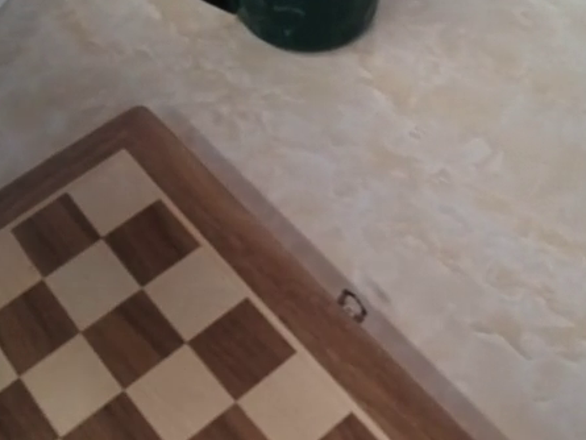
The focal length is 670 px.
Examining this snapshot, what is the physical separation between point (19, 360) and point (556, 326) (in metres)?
0.226

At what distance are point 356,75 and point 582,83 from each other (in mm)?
129

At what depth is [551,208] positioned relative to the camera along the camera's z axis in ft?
1.026

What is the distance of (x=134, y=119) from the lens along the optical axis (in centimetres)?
31.3

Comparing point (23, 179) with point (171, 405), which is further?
point (23, 179)

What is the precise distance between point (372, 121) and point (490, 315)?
11.8 centimetres

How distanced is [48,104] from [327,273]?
0.590ft

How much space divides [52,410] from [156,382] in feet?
0.134

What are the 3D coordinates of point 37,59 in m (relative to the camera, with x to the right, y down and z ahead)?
(-0.147, -0.092, 0.370)

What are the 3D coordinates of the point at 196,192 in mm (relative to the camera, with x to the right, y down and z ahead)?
(-42, -12, 290)

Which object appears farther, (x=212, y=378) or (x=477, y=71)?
(x=477, y=71)

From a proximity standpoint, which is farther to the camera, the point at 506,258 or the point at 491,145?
the point at 491,145

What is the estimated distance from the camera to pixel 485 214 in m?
0.312

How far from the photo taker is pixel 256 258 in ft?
0.897

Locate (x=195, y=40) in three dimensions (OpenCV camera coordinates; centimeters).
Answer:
(-5.6, -10.2, 37.5)

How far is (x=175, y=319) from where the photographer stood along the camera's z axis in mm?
260

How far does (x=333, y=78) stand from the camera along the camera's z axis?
35.8 centimetres

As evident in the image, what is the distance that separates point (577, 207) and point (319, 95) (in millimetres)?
144

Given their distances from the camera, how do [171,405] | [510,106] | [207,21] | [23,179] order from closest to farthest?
1. [171,405]
2. [23,179]
3. [510,106]
4. [207,21]

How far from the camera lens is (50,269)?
0.271 meters

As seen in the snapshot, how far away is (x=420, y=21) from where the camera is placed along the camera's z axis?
381mm

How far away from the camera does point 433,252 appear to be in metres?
0.301

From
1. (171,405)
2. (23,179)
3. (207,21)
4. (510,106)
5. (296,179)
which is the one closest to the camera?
(171,405)
